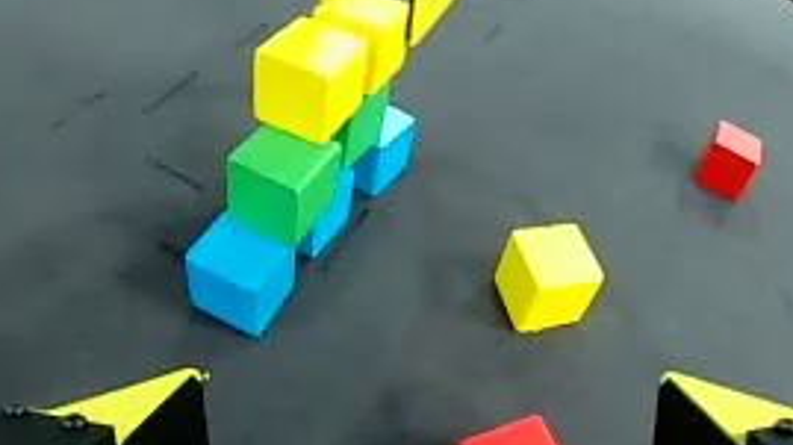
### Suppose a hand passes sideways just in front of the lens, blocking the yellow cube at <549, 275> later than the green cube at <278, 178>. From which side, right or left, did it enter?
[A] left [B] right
[A] left

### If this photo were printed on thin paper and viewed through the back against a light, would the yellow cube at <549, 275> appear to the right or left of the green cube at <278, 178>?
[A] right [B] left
[B] left

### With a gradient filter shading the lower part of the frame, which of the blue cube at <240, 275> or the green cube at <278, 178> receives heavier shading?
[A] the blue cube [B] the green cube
[A] the blue cube

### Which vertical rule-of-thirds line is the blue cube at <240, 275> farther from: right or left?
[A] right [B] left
[A] right

